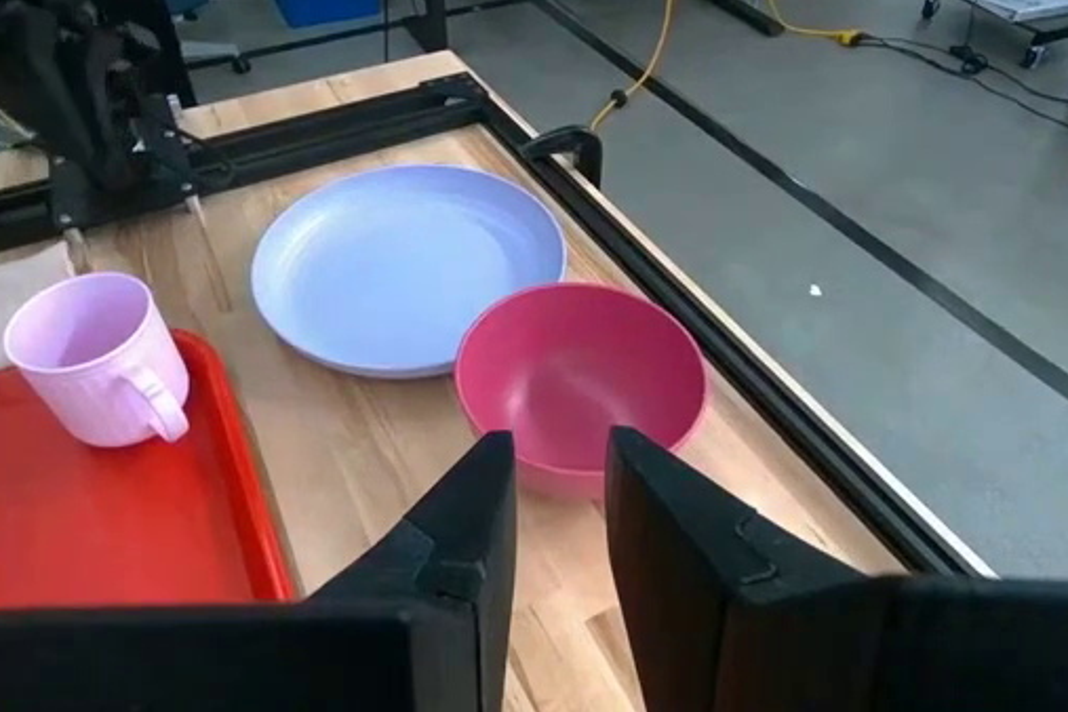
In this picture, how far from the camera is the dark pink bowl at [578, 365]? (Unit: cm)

46.9 centimetres

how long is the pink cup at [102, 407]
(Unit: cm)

11.5 centimetres

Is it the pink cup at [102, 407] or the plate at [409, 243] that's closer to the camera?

the pink cup

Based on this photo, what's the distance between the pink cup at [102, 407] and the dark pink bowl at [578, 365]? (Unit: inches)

11.9 inches

